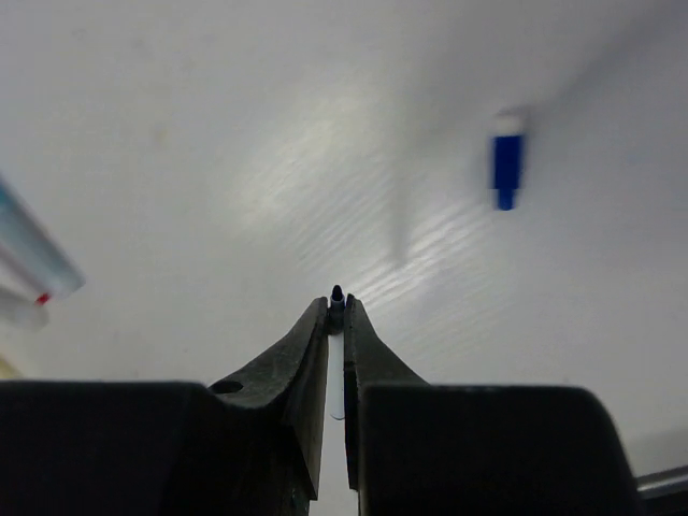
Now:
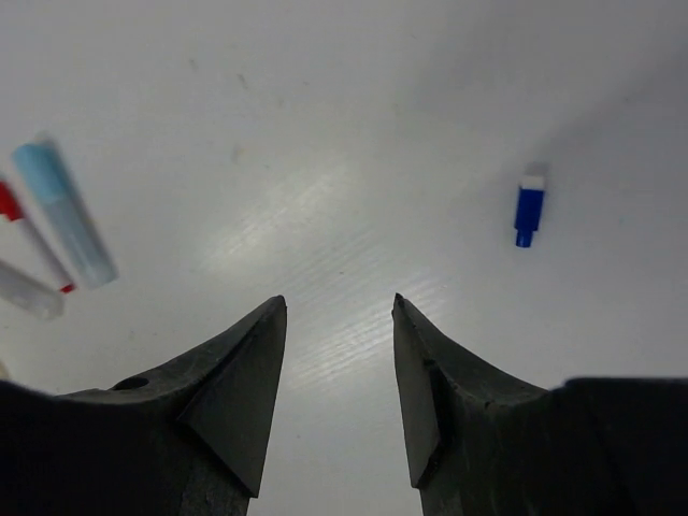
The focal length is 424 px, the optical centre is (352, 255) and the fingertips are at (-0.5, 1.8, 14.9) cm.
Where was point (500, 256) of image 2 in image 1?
[481, 221]
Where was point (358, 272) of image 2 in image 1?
[319, 255]
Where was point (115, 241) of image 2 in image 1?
[70, 248]
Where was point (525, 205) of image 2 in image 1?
[503, 159]
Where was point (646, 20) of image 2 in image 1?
out of view
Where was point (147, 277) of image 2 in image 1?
[112, 281]
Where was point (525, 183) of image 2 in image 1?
[500, 129]
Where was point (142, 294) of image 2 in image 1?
[112, 297]
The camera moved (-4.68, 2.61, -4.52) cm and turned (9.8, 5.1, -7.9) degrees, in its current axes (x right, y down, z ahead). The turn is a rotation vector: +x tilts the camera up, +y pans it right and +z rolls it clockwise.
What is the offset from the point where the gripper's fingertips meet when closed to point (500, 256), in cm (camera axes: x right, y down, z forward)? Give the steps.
Match in image 1: (481, 221)
Lens distortion: small
Without the rotation = (481, 221) rotated by (-9.8, -5.1, 7.9) degrees = (440, 309)
Parallax in x = 440 - 500 = -60 px
Pixels from centre = 440 - 352 = 88 px
Depth = (focal length * move right - pixels from centre * move ahead) / parallax = (424 * (-4.68) - 88 * (-4.52)) / (-60) = (-1984.32 - (-397.76)) / (-60) = -1586.56 / (-60) = 26.4 cm
Right of the camera = (x - centre x) * depth / focal length = (500 - 352) * 26.4 / 424 = 9.2 cm
Down from the camera = (y - centre y) * depth / focal length = (256 - 255) * 26.4 / 424 = 0.1 cm
From the fingertips = (right, down, depth) - fingertips = (9.2, 0.1, 26.4) - (-0.5, 1.8, 14.9) = (9.7, -1.7, 11.5) cm
Between the fingers? no
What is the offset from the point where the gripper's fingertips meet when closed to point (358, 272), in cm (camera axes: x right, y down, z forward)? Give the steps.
Match in image 1: (319, 255)
Lens distortion: small
Without the rotation = (319, 255) rotated by (-9.8, -5.1, 7.9) degrees = (275, 321)
Parallax in x = 275 - 358 = -83 px
Pixels from centre = 275 - 352 = -77 px
Depth = (focal length * move right - pixels from centre * move ahead) / parallax = (424 * (-4.68) - (-77) * (-4.52)) / (-83) = (-1984.32 - 348.04) / (-83) = -2332.36 / (-83) = 28.1 cm
Right of the camera = (x - centre x) * depth / focal length = (358 - 352) * 28.1 / 424 = 0.4 cm
Down from the camera = (y - centre y) * depth / focal length = (272 - 255) * 28.1 / 424 = 1.1 cm
From the fingertips = (right, down, depth) - fingertips = (0.4, 1.1, 28.1) - (-0.5, 1.8, 14.9) = (0.9, -0.7, 13.2) cm
Between the fingers? no
